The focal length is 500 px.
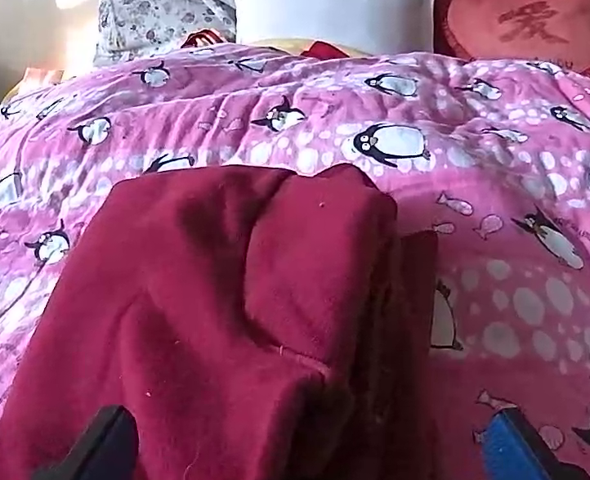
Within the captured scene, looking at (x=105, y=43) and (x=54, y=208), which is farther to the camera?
(x=105, y=43)

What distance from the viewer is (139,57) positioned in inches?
42.95

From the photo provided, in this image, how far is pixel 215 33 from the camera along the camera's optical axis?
0.95m

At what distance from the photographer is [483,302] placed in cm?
25.3

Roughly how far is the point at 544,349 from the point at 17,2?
1840mm

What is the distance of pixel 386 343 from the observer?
186 mm

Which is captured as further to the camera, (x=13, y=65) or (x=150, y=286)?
(x=13, y=65)

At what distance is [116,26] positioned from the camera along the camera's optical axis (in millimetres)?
1073

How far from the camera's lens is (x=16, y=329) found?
31.2cm

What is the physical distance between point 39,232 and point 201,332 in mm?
293

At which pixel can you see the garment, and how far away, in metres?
(231, 365), 0.173 metres

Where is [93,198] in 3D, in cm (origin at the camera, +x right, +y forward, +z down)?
(-17.9, 42.2, -3.9)

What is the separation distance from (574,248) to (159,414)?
26.7cm

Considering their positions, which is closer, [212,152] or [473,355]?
[473,355]

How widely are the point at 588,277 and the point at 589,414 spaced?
0.10 m

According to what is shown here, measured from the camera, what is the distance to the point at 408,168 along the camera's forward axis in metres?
0.33

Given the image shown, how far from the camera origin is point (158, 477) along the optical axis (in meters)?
0.14

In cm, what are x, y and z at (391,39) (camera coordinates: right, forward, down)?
(16.9, 84.2, -36.2)
